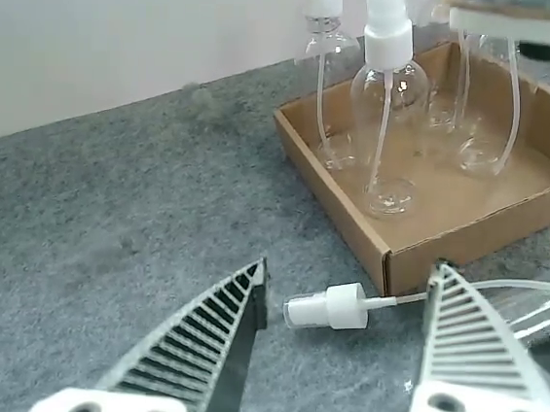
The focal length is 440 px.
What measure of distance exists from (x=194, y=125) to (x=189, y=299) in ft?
0.605

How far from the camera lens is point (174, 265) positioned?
28.5 cm

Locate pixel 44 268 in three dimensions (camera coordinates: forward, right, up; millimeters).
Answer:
(309, -161, -44)

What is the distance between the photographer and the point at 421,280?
0.234 m

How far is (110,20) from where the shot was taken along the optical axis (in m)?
0.393

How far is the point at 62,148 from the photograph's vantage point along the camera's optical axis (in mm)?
412

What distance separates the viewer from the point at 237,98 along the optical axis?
16.25 inches

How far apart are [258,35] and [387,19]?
0.815 ft

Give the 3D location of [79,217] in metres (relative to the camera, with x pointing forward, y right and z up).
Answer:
(0.339, -0.150, -0.009)

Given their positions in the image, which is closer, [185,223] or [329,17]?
[329,17]

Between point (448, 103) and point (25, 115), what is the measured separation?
394mm

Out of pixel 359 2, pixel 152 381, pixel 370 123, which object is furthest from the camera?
pixel 359 2

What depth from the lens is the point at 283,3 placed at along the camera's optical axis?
40.7cm

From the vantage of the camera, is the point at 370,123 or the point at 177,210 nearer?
the point at 370,123

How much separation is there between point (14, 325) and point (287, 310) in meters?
0.179

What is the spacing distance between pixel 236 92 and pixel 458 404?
0.378 meters

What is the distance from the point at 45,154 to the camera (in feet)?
1.346

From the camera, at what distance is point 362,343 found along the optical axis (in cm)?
22.4

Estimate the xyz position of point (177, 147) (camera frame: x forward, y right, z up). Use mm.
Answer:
(377, -84, 51)

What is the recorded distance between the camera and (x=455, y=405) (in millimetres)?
77

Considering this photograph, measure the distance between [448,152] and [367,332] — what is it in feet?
0.488

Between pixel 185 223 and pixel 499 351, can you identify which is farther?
pixel 185 223

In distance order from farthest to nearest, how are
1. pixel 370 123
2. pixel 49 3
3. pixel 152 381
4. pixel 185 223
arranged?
pixel 49 3, pixel 185 223, pixel 370 123, pixel 152 381
